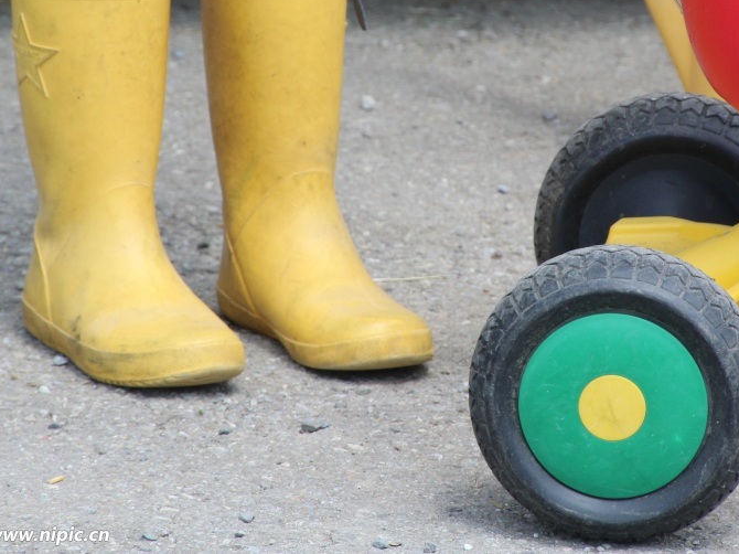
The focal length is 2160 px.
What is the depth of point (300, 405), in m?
1.309
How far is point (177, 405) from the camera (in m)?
1.299
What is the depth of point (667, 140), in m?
1.333
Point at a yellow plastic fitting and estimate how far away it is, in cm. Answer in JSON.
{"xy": [702, 249], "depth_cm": 121.6}
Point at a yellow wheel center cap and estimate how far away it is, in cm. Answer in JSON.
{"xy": [612, 407], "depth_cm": 113.2}
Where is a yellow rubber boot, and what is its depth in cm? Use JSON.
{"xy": [105, 177], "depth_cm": 132.2}
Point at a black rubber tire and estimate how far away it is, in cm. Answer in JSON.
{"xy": [655, 305], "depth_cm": 112.3}
